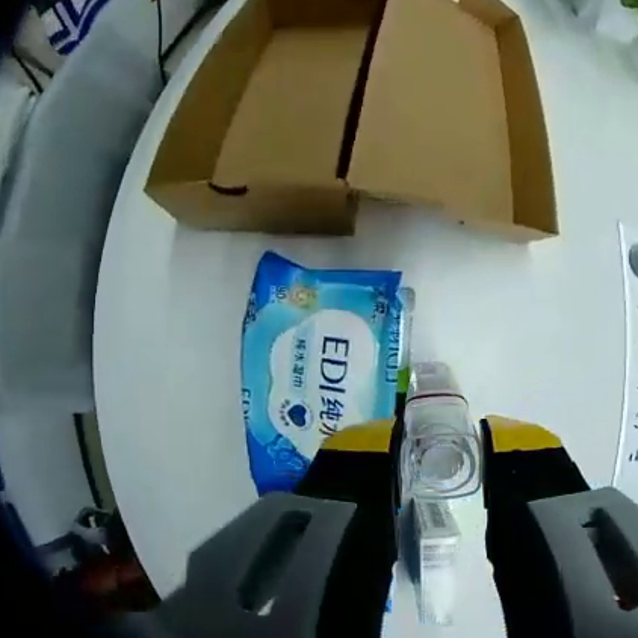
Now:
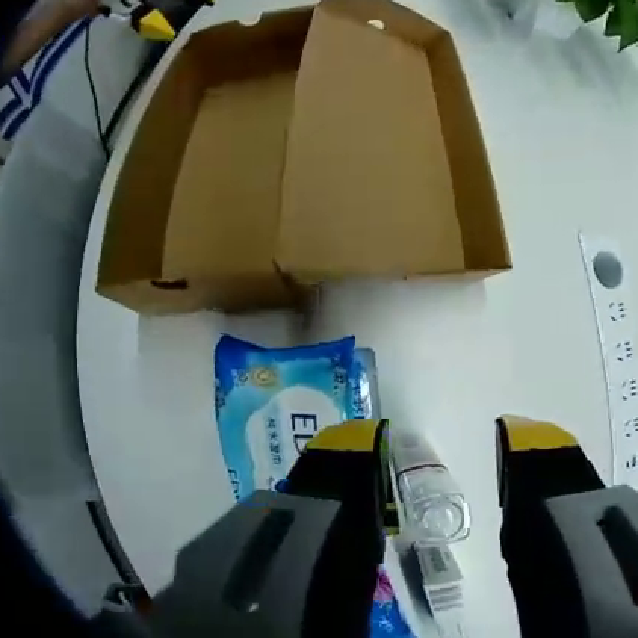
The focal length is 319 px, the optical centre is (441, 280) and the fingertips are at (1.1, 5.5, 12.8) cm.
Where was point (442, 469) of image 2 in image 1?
[459, 400]
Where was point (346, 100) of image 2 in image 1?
[422, 56]
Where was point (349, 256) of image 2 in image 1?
[414, 185]
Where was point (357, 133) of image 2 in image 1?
[430, 86]
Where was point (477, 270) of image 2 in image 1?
[526, 227]
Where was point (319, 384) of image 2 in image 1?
[359, 311]
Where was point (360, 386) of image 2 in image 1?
[400, 318]
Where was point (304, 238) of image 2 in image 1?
[373, 163]
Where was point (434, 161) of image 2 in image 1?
[494, 125]
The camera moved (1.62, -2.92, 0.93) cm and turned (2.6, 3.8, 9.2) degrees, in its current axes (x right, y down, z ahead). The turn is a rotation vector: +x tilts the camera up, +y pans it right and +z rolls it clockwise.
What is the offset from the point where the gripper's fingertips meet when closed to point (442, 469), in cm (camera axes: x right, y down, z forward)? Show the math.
Same point in image 1: (459, 400)
Lens distortion: too large to triangulate
Depth by eye ≈ 14.8 cm
Right of the camera ≈ 0.0 cm
Down from the camera ≈ 10.1 cm
From the fingertips = (right, down, depth) - fingertips = (0.0, 10.1, 14.8) - (1.1, 5.5, 12.8) = (-1.1, 4.6, 2.0) cm
Between the fingers? no
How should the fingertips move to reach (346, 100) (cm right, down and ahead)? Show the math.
Same point in image 1: (422, 56)
Lens distortion: too large to triangulate
Depth by eye ≈ 21.6 cm
Right of the camera ≈ -7.5 cm
Down from the camera ≈ -14.3 cm
From the fingertips = (right, down, depth) - fingertips = (-7.5, -14.3, 21.6) - (1.1, 5.5, 12.8) = (-8.6, -19.8, 8.8) cm
Between the fingers? no
